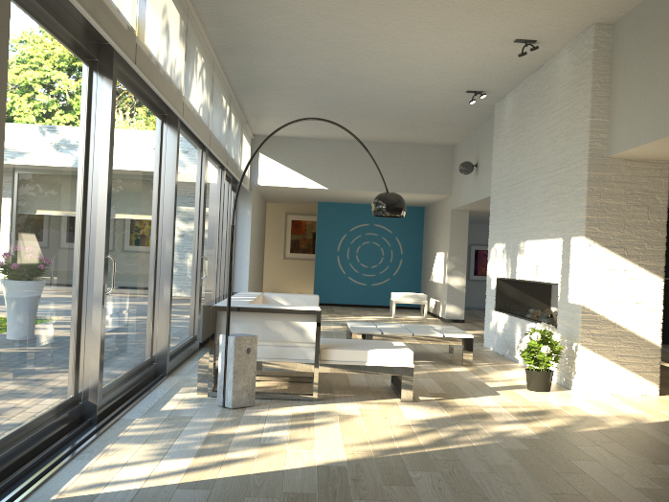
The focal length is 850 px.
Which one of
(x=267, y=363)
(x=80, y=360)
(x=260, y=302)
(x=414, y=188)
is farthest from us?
(x=414, y=188)

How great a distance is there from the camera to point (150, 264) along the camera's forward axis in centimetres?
669

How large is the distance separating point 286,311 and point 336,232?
39.6ft

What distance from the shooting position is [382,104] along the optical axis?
11.1 meters

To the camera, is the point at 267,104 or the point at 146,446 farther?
the point at 267,104

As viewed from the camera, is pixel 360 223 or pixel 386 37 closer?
pixel 386 37

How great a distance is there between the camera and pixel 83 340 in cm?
499

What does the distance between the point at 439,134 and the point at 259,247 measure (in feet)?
17.8

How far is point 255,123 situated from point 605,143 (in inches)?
285

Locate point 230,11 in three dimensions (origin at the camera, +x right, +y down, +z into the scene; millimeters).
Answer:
(-878, -2015, 7212)

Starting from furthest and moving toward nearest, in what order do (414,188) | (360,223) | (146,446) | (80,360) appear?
(360,223) > (414,188) > (80,360) > (146,446)

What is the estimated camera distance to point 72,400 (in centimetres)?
491

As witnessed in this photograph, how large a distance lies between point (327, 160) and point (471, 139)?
271cm

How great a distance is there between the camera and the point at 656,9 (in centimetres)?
606

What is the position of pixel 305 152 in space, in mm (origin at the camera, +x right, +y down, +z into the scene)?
(-488, -1681, 14583)

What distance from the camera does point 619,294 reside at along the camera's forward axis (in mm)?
6934

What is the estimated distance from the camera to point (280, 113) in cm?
1221

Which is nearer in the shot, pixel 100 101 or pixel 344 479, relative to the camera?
pixel 344 479

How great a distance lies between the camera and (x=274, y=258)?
71.6ft

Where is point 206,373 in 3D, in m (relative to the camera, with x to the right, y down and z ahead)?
(-0.91, 0.87, 6.07)

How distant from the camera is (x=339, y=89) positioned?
10262 millimetres

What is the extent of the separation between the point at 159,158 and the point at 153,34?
1443 millimetres

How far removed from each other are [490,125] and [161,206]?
6120 mm
